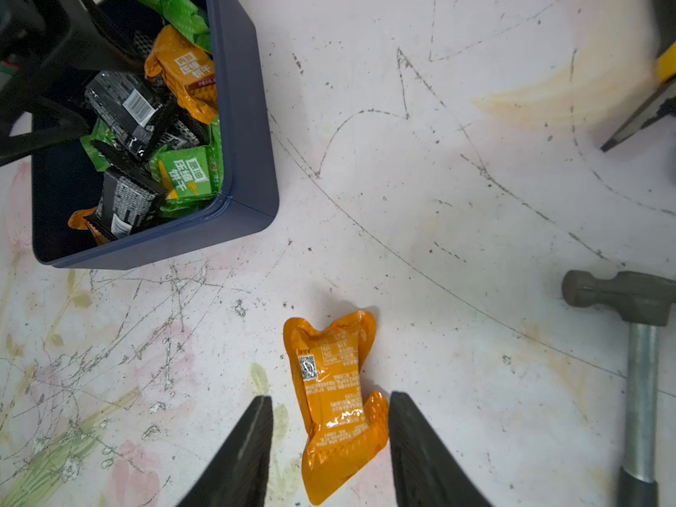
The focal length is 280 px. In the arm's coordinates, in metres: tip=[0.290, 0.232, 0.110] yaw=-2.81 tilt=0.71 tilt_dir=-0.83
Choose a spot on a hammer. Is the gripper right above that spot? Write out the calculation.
Hammer: at (641, 351)
Going straight down, the gripper lands at: (376, 359)
Gap right in the image ≈ 0.128 m
Gap up in the image ≈ 0.013 m
Image right, in the arm's axes = (cos(yaw), sin(yaw)) = (cos(-2.81), sin(-2.81)) = (-0.946, -0.326)
Image up, in the arm's axes = (-sin(yaw), cos(yaw)) = (0.326, -0.946)
Move = gap right × image right + gap up × image up = 0.128 × (-0.946, -0.326) + 0.013 × (0.326, -0.946) = (-0.117, -0.054) m
Goal = tip + move = (0.290, 0.232) + (-0.117, -0.054) = (0.173, 0.178) m
Length of the move = √((-0.117)² + (-0.054)²) = 0.129 m
Lined up (within 0.02 m)? 0.129 ≥ 0.02, so no
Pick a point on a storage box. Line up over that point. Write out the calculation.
Storage box: at (251, 131)
Going straight down, the gripper lands at: (376, 359)
Gap right in the image ≈ -0.077 m
Gap up in the image ≈ 0.143 m
Image right, in the arm's axes = (cos(yaw), sin(yaw)) = (cos(-2.81), sin(-2.81)) = (-0.946, -0.326)
Image up, in the arm's axes = (-sin(yaw), cos(yaw)) = (0.326, -0.946)
Move = gap right × image right + gap up × image up = -0.077 × (-0.946, -0.326) + 0.143 × (0.326, -0.946) = (0.119, -0.110) m
Goal = tip + move = (0.290, 0.232) + (0.119, -0.110) = (0.409, 0.122) m
Length of the move = √(0.119² + (-0.110)²) = 0.162 m
Lined up before moving (within 0.02 m)? 0.162 ≥ 0.02, so no
